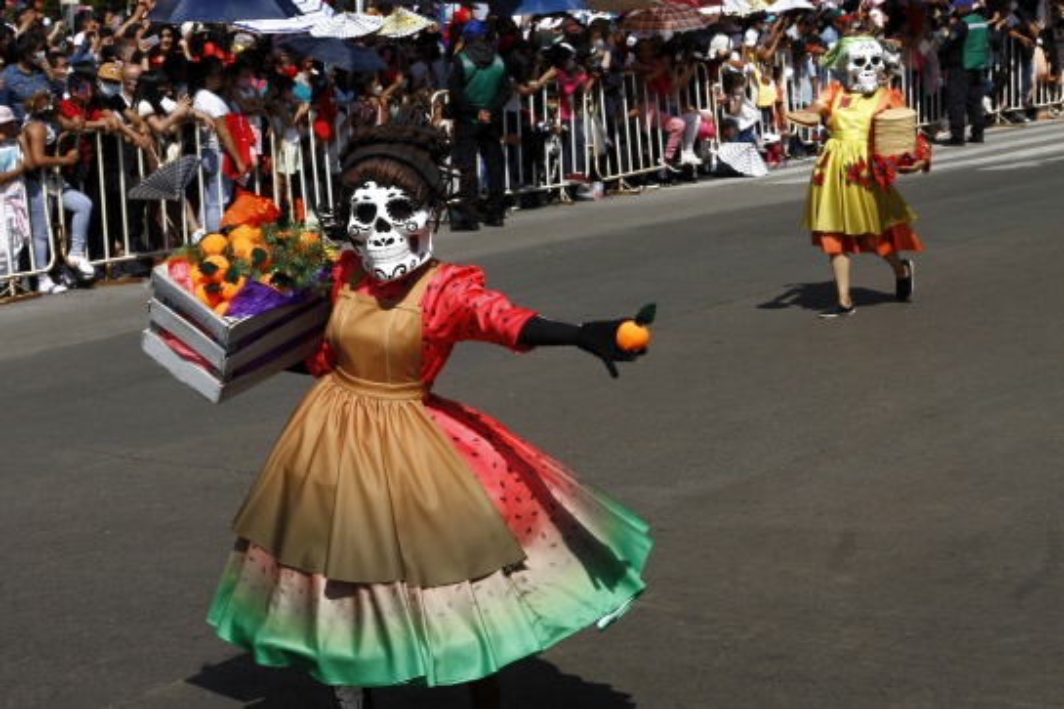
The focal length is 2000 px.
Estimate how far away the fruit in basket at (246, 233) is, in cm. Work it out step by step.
Edges: (228, 234), (261, 236)
Physical span: about 9.0 cm
Apparent span = sqrt((261 - 228)^2 + (236 - 234)^2) = 33 px
Distance = focal length * physical span / apparent span = 2000 * 9.0 / 33 = 545.5 cm
